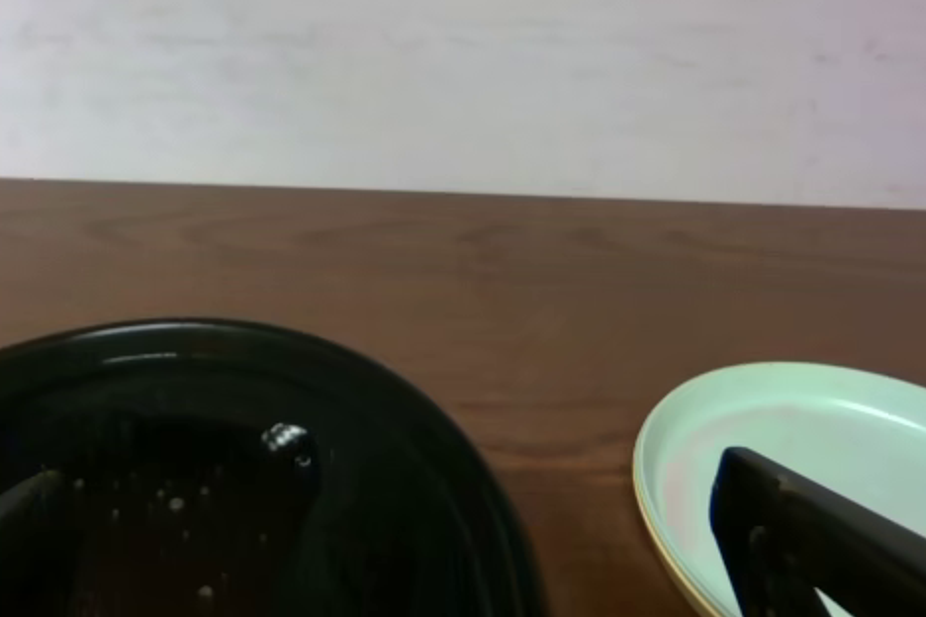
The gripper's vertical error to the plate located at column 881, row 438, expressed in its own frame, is 13.3 centimetres down.
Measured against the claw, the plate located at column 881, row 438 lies right.
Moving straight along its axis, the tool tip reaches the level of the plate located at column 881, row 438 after 18.5 centimetres.
